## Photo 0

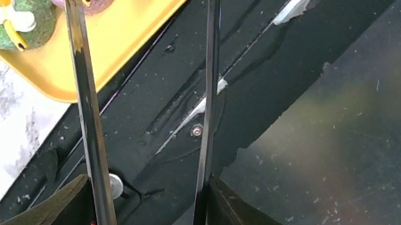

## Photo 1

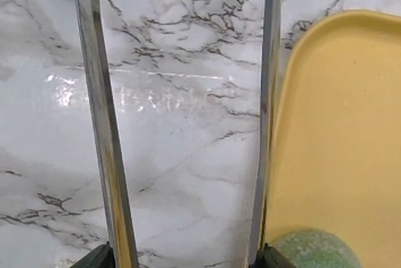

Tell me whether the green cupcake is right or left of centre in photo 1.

Right.

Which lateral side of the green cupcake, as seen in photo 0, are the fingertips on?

Right.

